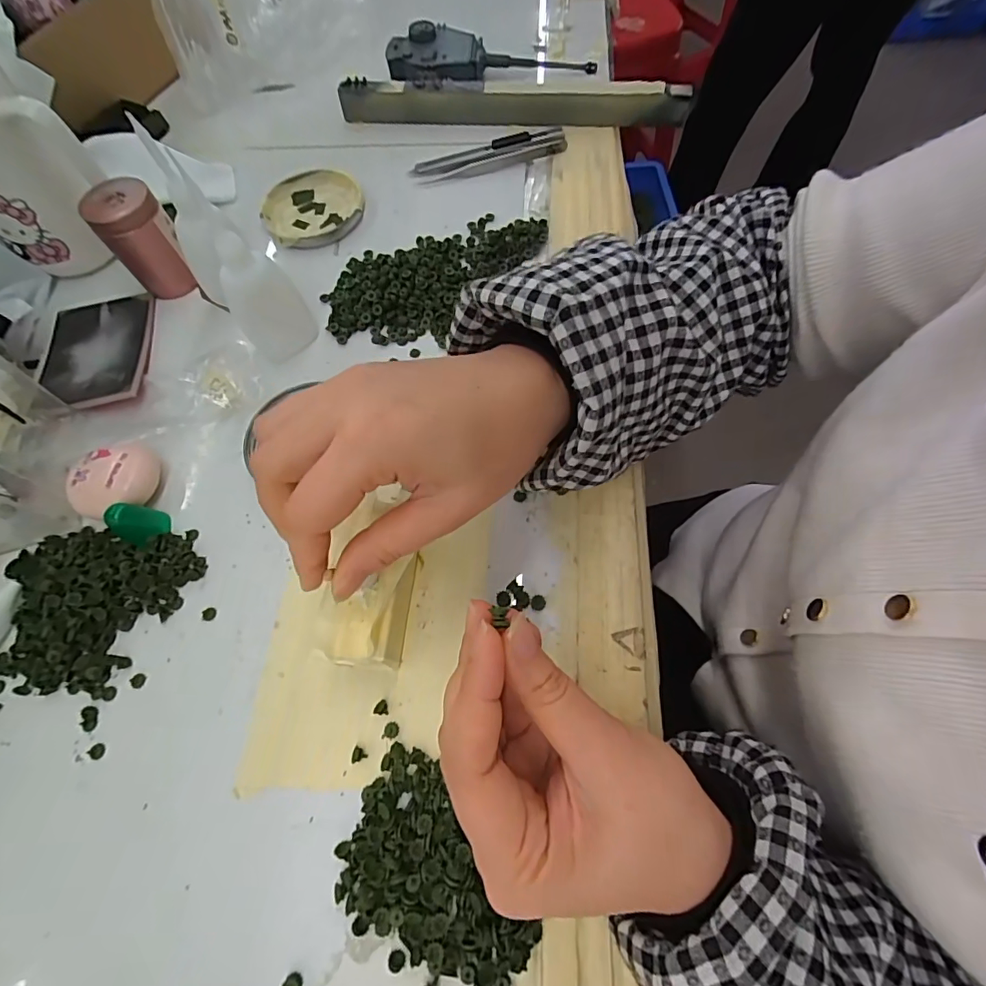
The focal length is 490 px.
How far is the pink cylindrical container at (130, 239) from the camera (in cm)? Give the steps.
Edge pixels: (98, 184), (189, 293)
Actual size ~ 10.0 cm
Size in the image = sqrt((189 - 98)**2 + (293 - 184)**2) = 142 px
Distance from the camera = focal length * actual size / size in the image = 490 * 10.0 / 142 = 34.5 cm
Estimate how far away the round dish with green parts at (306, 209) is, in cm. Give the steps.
Edge pixels: (260, 209), (364, 209)
Actual size ~ 8.4 cm
Size in the image = 364 - 260 = 104 px
Distance from the camera = focal length * actual size / size in the image = 490 * 8.4 / 104 = 39.6 cm
